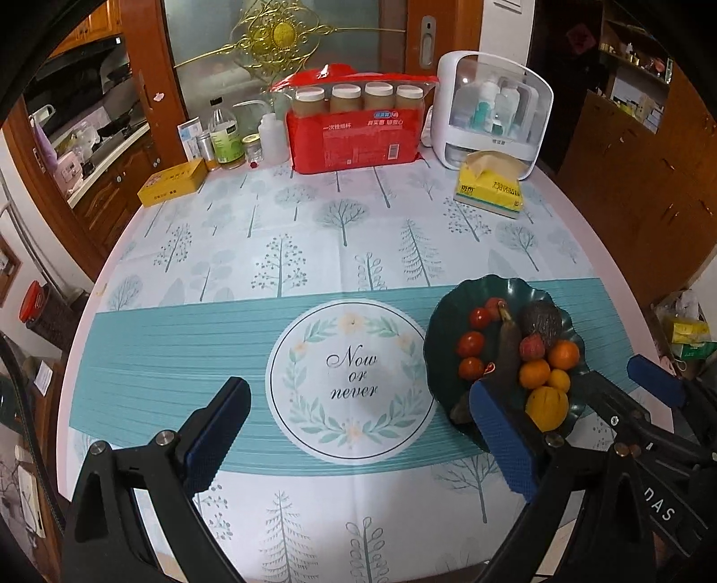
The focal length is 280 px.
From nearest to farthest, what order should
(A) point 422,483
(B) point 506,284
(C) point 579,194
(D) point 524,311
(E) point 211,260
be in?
(A) point 422,483, (D) point 524,311, (B) point 506,284, (E) point 211,260, (C) point 579,194

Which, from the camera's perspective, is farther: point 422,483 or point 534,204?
point 534,204

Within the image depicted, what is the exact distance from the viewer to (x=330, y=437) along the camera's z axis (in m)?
0.264

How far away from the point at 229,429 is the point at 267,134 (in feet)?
2.061

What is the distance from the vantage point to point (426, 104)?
548 millimetres

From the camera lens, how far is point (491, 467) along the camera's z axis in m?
0.236

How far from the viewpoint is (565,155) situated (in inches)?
59.36

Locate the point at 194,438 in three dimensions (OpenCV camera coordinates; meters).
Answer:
(-0.051, 0.042, 0.068)

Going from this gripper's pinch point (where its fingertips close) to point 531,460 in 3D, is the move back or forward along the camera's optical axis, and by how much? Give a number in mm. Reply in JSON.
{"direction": "back", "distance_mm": 71}

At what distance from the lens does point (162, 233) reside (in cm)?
45.7

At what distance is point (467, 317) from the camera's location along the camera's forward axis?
332mm

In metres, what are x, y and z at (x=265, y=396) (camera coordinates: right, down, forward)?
(-0.103, 0.105, 0.289)

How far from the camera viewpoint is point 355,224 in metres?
0.444

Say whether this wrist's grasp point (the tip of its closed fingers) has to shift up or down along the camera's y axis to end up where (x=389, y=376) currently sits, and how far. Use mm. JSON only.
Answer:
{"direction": "down", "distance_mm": 47}

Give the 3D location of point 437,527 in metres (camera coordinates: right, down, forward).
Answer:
(0.083, 0.228, 0.204)

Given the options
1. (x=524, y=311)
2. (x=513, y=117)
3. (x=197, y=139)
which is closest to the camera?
(x=524, y=311)

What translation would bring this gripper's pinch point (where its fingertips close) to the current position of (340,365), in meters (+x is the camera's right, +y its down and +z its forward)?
(-0.019, 0.035, 0.180)

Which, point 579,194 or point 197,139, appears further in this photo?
point 579,194

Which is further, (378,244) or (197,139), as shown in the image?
(197,139)

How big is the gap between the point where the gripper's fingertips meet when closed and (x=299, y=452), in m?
0.183

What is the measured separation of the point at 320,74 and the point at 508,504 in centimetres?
71.1

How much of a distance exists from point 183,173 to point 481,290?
2.225ft

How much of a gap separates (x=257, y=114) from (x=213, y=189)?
20.6cm

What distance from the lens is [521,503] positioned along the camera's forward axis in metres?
0.205

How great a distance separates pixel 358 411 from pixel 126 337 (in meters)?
0.381

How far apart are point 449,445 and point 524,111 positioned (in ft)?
2.168

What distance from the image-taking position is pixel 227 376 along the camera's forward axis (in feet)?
0.987
